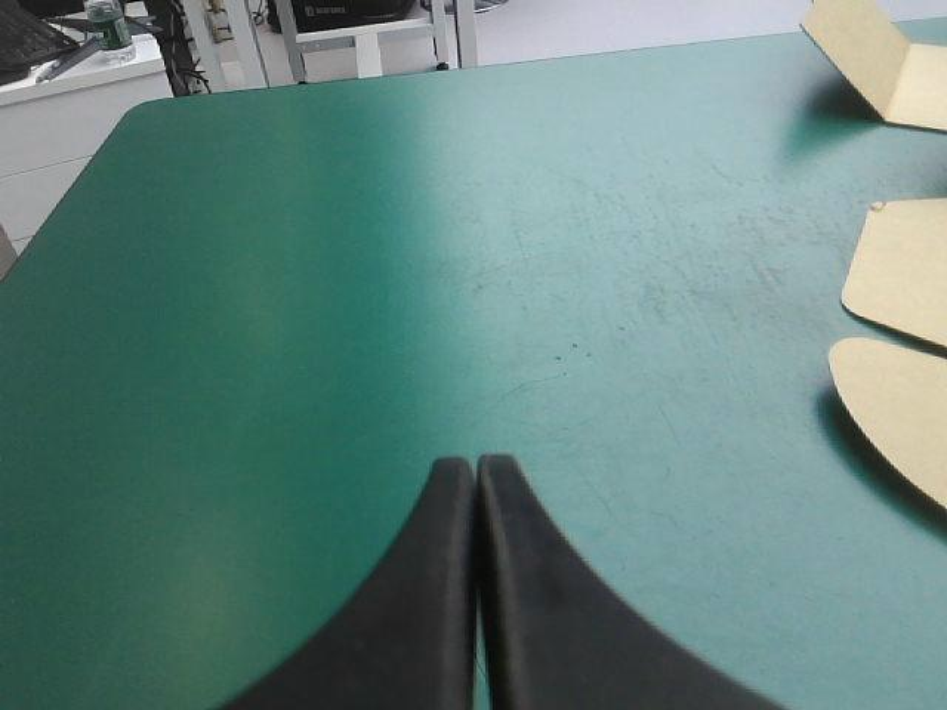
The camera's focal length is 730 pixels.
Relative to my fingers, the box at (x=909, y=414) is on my right.
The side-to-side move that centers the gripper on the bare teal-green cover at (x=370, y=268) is 6.1 centimeters left.
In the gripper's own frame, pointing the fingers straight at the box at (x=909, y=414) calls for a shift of 20.4 centimeters right and 9.0 centimeters down.
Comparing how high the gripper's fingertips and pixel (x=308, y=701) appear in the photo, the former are higher.
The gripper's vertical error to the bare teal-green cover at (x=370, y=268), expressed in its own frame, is 6.5 centimeters down.
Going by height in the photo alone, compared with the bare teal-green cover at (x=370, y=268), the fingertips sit lower.
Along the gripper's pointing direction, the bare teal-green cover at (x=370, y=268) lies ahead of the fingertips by 35.1 centimeters.
